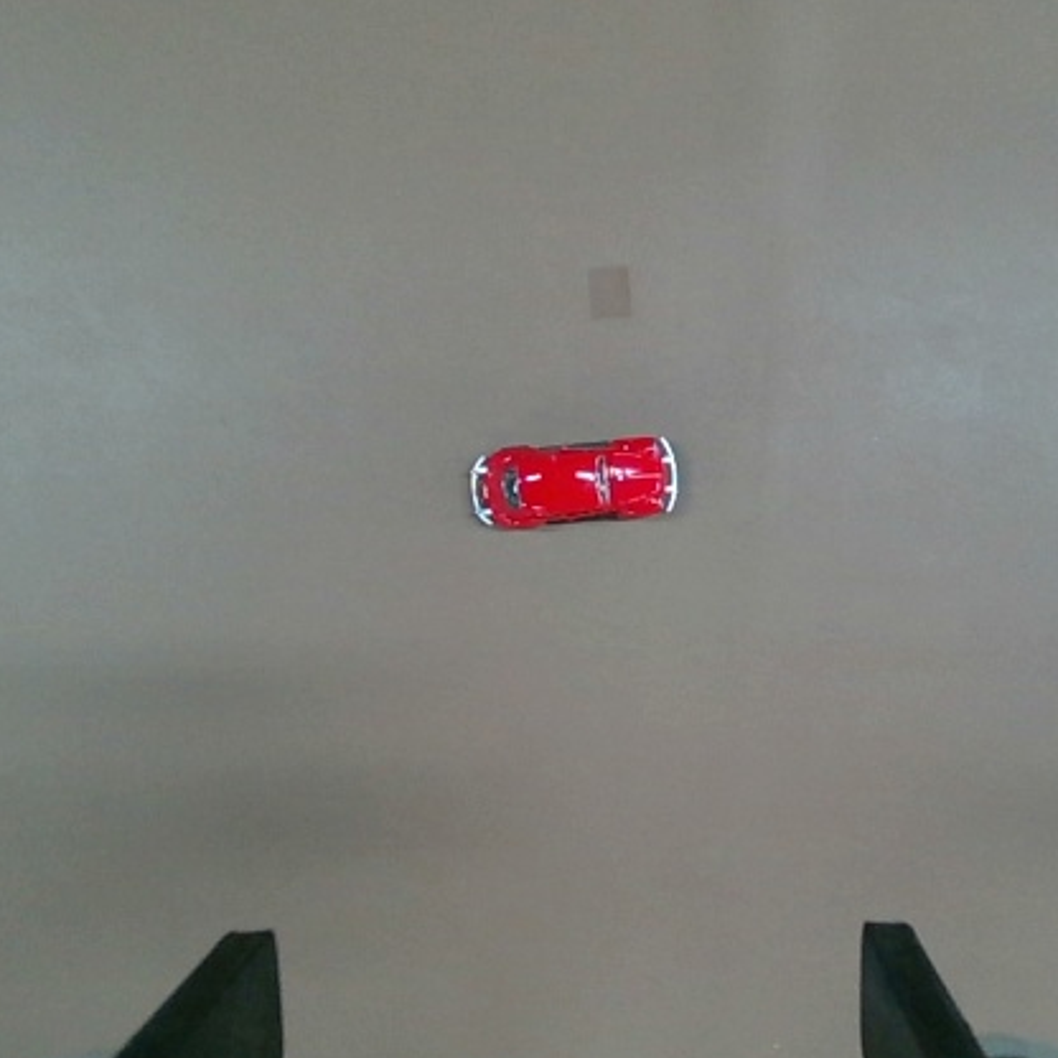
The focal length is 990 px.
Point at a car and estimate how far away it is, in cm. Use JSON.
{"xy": [611, 479], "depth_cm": 55.6}
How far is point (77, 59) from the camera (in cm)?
54.6
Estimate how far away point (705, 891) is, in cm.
60.7
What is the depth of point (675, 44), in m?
0.559
